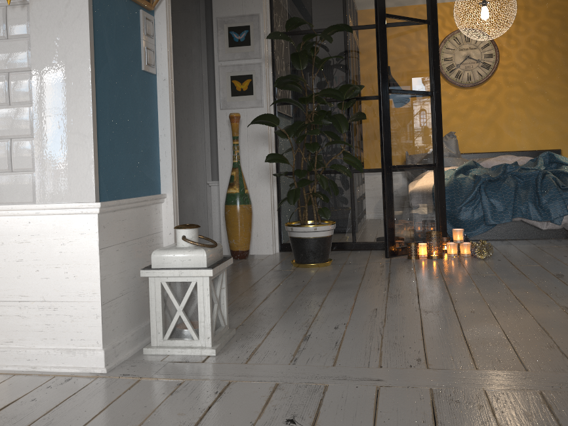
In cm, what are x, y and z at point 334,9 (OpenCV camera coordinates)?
(41, -164, 456)

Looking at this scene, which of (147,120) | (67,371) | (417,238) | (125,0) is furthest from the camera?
(417,238)

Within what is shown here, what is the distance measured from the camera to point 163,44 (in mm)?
2544

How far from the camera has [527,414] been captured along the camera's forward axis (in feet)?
5.31

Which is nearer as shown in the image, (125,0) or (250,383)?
(250,383)

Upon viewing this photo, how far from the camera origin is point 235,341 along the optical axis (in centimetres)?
238

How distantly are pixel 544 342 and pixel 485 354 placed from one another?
0.27 meters

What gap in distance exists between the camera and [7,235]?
2.14 metres

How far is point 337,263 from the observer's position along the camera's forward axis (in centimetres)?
415

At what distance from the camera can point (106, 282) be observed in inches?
83.6

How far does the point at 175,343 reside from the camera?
226 cm

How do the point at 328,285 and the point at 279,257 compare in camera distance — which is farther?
the point at 279,257

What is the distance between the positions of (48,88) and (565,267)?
3129 millimetres

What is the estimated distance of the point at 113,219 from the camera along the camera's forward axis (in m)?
2.18

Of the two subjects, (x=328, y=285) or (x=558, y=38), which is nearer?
(x=328, y=285)

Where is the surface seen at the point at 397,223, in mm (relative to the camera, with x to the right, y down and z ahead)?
(823, 72, 4236)

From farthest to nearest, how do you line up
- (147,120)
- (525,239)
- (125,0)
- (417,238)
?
(525,239) > (417,238) > (147,120) > (125,0)

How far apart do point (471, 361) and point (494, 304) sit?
85cm

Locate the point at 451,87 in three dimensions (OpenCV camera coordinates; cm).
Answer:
(205, -153, 696)

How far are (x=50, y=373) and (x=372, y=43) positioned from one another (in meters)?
3.44

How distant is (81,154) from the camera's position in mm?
2028

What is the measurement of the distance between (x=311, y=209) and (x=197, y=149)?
119 cm

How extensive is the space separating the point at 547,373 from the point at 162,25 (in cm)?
203
